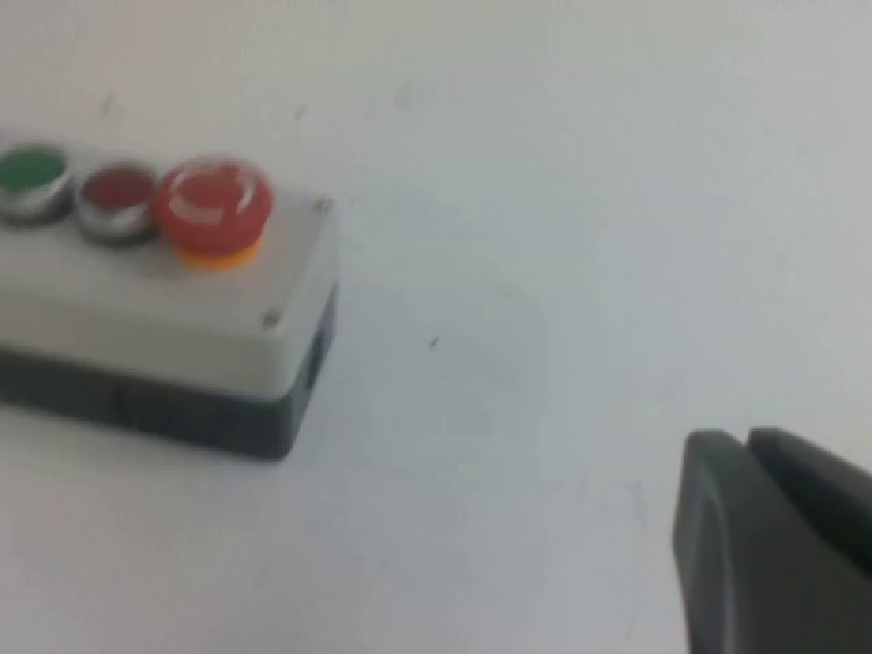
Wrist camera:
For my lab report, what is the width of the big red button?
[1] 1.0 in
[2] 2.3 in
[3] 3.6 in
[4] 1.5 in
4
